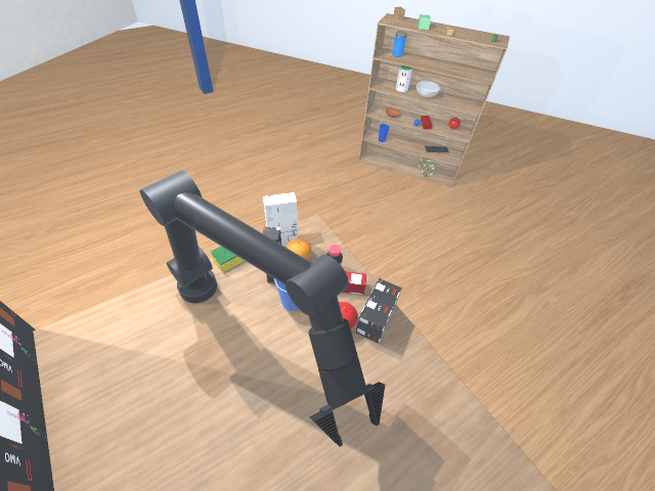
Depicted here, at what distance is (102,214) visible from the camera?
2.150 m

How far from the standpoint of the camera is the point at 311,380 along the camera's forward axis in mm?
802

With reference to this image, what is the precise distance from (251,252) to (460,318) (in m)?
1.490

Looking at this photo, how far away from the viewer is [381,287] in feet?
2.870

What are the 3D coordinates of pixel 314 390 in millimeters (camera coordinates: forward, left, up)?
(787, 28, -320)

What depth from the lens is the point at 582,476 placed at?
1.375 meters

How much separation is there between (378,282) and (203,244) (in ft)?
4.666

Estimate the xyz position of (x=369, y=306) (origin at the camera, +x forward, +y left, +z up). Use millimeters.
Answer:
(839, -100, -143)

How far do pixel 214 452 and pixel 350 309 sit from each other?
404 mm

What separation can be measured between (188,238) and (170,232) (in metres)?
0.041

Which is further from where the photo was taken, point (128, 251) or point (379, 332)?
point (128, 251)

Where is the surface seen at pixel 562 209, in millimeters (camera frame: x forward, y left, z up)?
(2379, -1566, 242)

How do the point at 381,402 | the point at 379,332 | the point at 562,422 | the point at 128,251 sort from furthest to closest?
the point at 128,251, the point at 562,422, the point at 379,332, the point at 381,402

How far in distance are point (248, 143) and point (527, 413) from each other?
238.6 cm

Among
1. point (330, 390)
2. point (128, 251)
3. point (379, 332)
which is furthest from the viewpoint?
point (128, 251)

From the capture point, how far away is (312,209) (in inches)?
89.18

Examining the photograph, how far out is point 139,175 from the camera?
2.398 m

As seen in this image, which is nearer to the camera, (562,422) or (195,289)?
(195,289)

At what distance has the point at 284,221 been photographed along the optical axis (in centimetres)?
97.0

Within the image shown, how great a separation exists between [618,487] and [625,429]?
0.249 metres

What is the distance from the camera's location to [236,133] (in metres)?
2.775

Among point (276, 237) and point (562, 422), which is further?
point (562, 422)

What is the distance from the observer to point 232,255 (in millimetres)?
972
